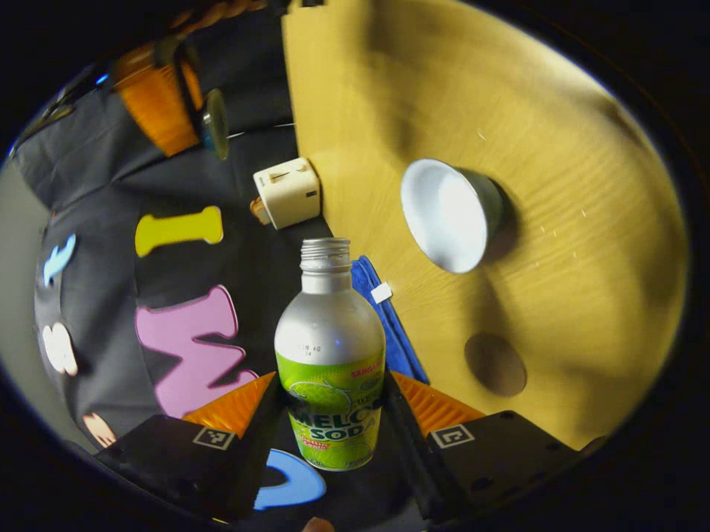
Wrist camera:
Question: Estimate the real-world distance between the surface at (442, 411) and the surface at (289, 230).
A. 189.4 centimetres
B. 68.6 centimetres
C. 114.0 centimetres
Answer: B

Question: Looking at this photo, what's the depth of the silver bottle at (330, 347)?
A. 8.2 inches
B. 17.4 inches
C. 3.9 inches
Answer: C

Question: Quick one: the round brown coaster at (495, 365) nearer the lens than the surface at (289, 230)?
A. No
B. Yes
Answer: B

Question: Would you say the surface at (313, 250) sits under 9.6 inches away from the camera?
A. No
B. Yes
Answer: B

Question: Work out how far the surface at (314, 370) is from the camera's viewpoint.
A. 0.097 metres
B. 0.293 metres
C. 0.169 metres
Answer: A

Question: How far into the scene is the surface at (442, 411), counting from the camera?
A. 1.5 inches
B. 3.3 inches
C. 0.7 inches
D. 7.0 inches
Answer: B

